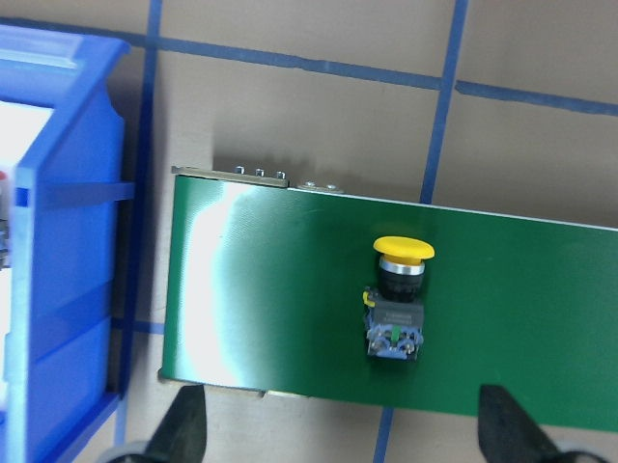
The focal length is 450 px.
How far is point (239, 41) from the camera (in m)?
0.356
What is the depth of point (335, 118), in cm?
36.3
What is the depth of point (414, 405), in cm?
32.9
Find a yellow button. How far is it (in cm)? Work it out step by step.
Position in the image: (400, 250)
Endpoints: (378, 250), (434, 250)
Span in the image = 434 - 378 = 56 px
True span ≈ 3.8 cm
Depth = focal length · true span / span in the image = 450 · 3.8 / 56 = 30.5 cm
